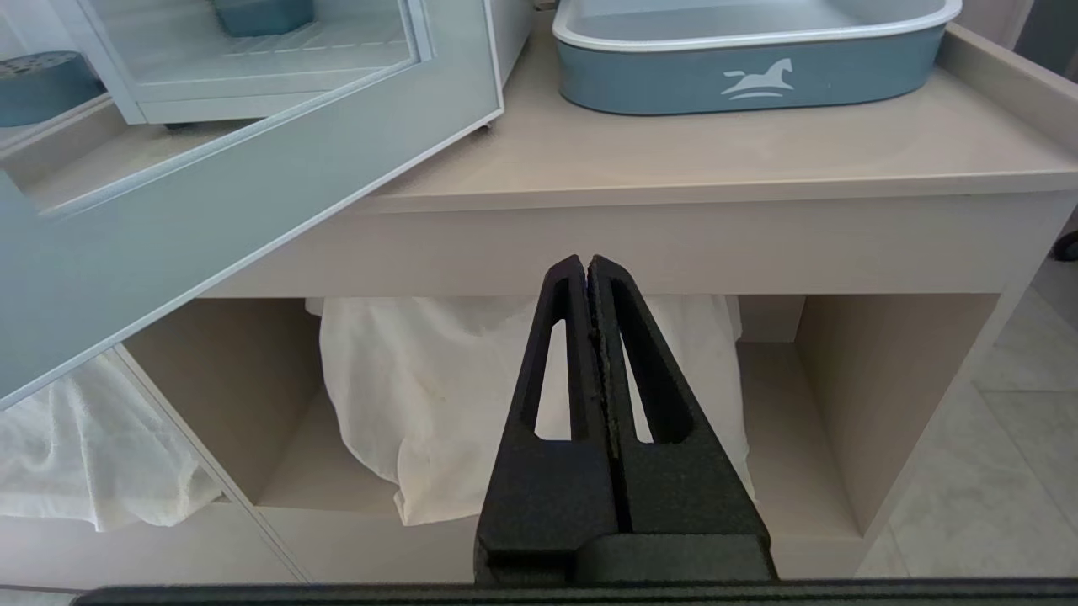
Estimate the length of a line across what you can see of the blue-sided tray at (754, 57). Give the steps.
Physical size ≈ 31.1 cm
Edge pixels: (559, 57), (935, 57)
Size in the image = 935 - 559 = 376 px
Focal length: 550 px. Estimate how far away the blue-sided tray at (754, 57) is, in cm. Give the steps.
Distance from the camera = focal length · physical size / size in the image = 550 · 31.1 / 376 = 45.5 cm
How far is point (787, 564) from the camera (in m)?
0.714
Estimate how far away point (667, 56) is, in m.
0.436
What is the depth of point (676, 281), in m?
0.433
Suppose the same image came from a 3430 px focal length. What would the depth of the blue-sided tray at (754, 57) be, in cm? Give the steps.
Distance from the camera = focal length · physical size / size in the image = 3430 · 31.1 / 376 = 283.7 cm
